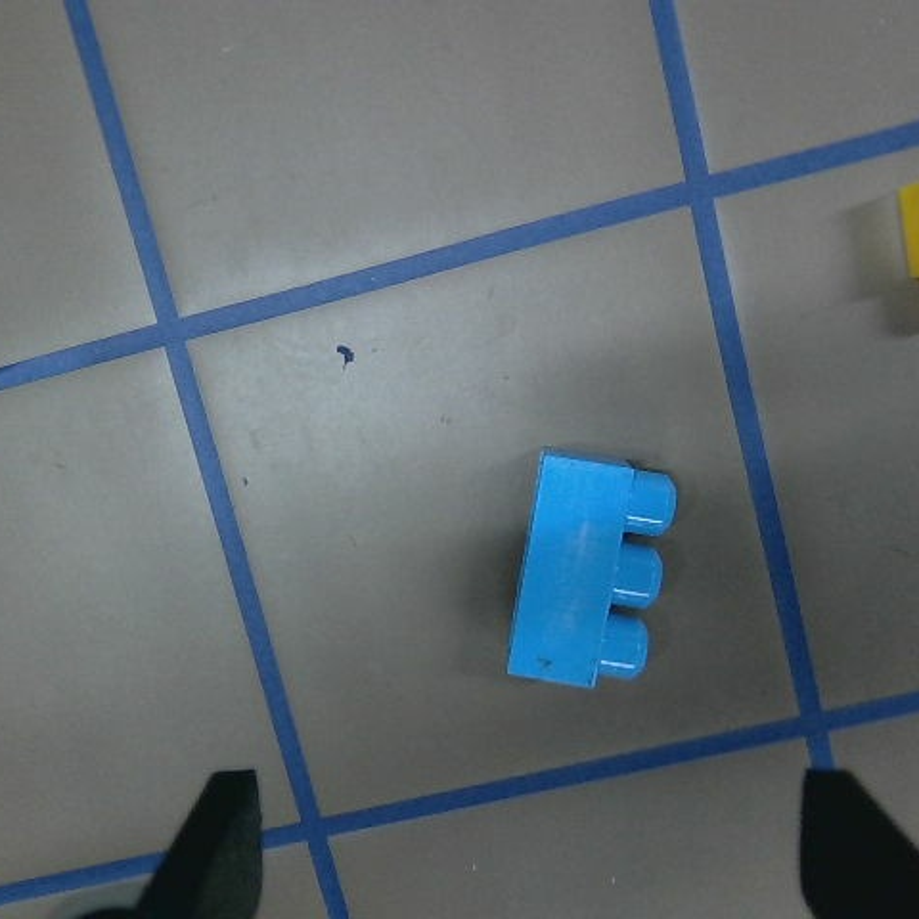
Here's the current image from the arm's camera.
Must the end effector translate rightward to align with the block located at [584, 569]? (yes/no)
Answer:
yes
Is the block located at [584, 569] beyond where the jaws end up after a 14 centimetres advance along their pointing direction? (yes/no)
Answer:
yes
